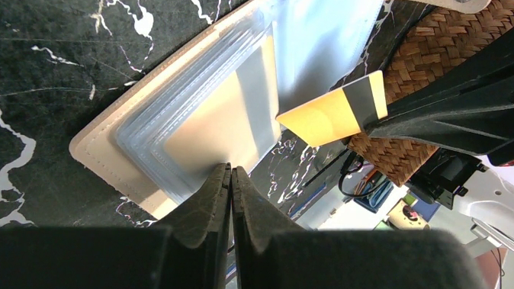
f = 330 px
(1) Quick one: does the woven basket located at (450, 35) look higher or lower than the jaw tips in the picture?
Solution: Higher.
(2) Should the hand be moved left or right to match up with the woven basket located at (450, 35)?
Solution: Right.
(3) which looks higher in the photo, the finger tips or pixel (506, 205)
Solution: The finger tips.
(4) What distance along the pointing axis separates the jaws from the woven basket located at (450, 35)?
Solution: Approximately 14.4 centimetres.
